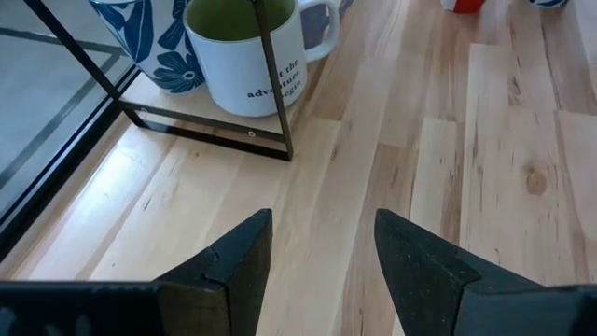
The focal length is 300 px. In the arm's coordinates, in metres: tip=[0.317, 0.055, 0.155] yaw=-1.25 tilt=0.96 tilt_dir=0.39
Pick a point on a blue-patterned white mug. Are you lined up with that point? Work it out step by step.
Blue-patterned white mug: pixel (144, 21)
Where the gripper would land, going straight down: (333, 309)
Error right in the picture ≈ -0.138 m
Error up in the picture ≈ 0.187 m
Picture right, in the arm's axes = (cos(yaw), sin(yaw)) = (cos(-1.25), sin(-1.25)) = (0.315, -0.949)
Picture up, in the arm's axes = (-sin(yaw), cos(yaw)) = (0.949, 0.315)
Move = error right · picture right + error up · picture up = -0.138 · (0.315, -0.949) + 0.187 · (0.949, 0.315) = (0.134, 0.190) m
Target = tip + move = (0.317, 0.055) + (0.134, 0.190) = (0.451, 0.245) m
Length of the move = √(0.134² + 0.190²) = 0.232 m
Lined up (within 0.02 m)? 0.232 ≥ 0.02, so no
